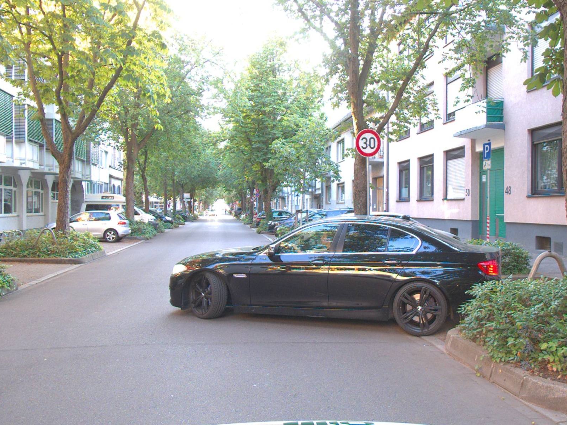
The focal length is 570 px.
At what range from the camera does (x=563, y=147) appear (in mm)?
15583

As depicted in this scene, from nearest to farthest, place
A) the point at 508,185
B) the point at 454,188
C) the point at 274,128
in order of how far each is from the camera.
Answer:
1. the point at 508,185
2. the point at 454,188
3. the point at 274,128

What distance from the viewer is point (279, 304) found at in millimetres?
7763

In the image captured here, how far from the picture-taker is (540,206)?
16233 millimetres

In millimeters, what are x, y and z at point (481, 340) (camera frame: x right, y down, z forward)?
(2079, 1282, 5976)

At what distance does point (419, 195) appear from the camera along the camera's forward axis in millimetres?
26814

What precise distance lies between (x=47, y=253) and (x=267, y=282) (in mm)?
11494

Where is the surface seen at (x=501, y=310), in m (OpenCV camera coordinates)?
(2.22, 0.95, 5.76)

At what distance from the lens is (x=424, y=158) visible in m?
26.3

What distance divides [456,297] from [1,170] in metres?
26.6

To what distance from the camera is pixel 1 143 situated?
25.2 m

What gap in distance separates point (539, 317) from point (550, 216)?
39.5 ft

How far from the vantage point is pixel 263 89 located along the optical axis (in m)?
35.6

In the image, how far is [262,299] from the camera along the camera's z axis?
7890 mm

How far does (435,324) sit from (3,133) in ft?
76.3

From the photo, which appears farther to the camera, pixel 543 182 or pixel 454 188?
pixel 454 188

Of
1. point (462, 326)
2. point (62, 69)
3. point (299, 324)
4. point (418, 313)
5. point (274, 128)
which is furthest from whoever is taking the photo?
point (274, 128)

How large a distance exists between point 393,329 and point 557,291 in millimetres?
2624

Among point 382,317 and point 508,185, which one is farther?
point 508,185

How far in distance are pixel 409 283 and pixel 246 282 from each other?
220 centimetres

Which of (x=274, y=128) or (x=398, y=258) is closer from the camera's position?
(x=398, y=258)

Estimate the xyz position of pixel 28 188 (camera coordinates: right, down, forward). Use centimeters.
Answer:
(-1412, -128, 3211)

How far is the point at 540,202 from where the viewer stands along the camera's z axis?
16.4 metres
